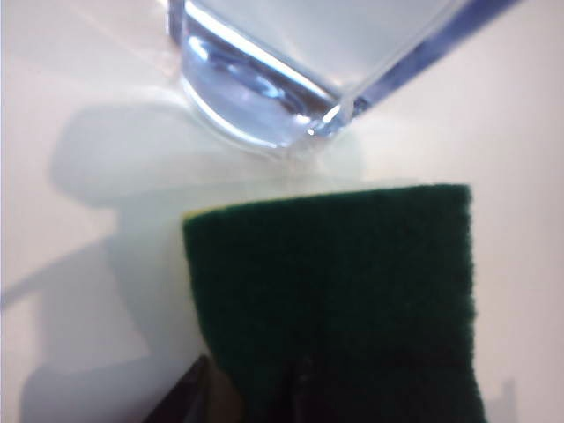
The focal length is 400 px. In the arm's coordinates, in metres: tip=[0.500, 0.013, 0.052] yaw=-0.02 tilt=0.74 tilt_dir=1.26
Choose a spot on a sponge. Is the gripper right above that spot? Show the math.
Sponge: pixel (351, 281)
Spot straight below the gripper: (244, 365)
Gap right in the image ≈ 0.029 m
Gap up in the image ≈ 0.023 m
Image right, in the arm's axes = (cos(yaw), sin(yaw)) = (cos(-0.02), sin(-0.02)) = (1.000, -0.020)
Image up, in the arm's axes = (-sin(yaw), cos(yaw)) = (0.020, 1.000)
Move = gap right × image right + gap up × image up = 0.029 × (1.000, -0.020) + 0.023 × (0.020, 1.000) = (0.029, 0.022) m
Target = tip + move = (0.500, 0.013) + (0.029, 0.022) = (0.529, 0.035) m
Length of the move = √(0.029² + 0.022²) = 0.036 m
Lined up (within 0.02 m)? 0.036 ≥ 0.02, so no
